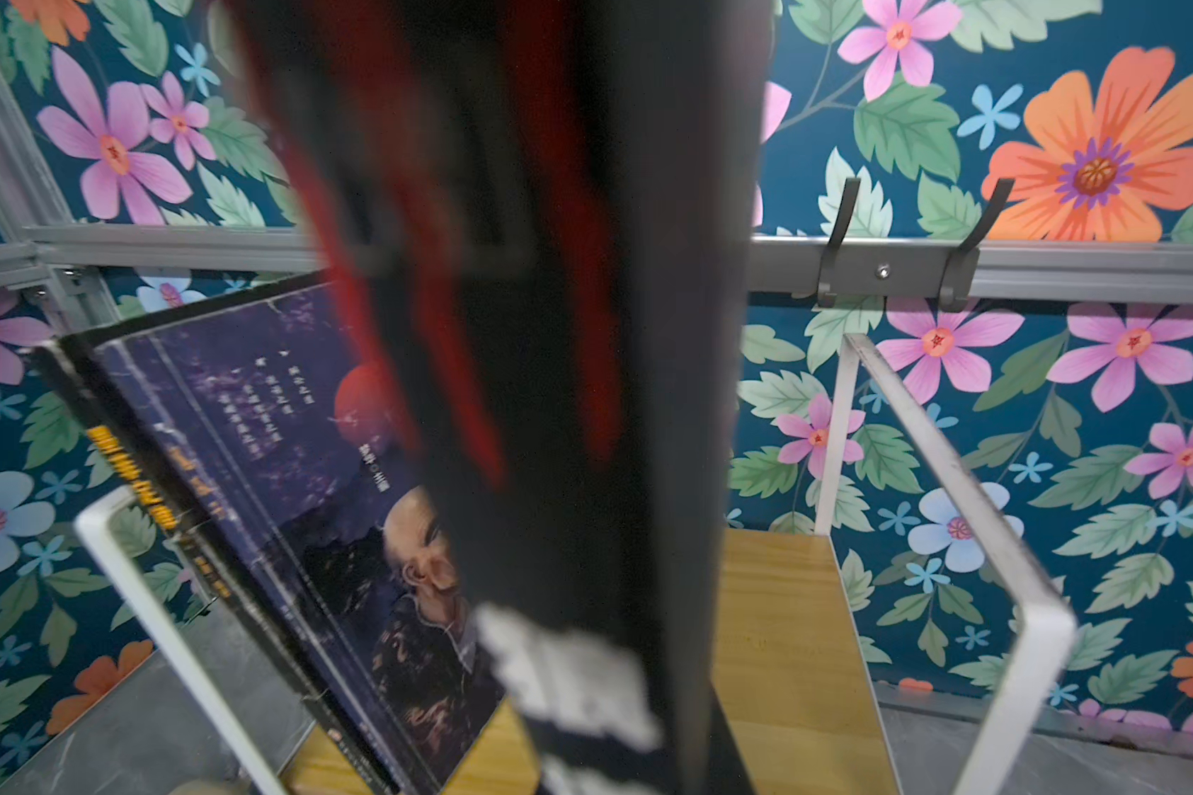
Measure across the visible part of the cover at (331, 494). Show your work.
True span ≈ 21.2 cm
Endpoints: (197, 306), (490, 717)
Span in the image = √((490 - 197)² + (717 - 306)²) = 505 px
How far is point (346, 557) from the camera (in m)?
0.196
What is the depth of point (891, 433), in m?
0.399
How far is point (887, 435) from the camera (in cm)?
40.1
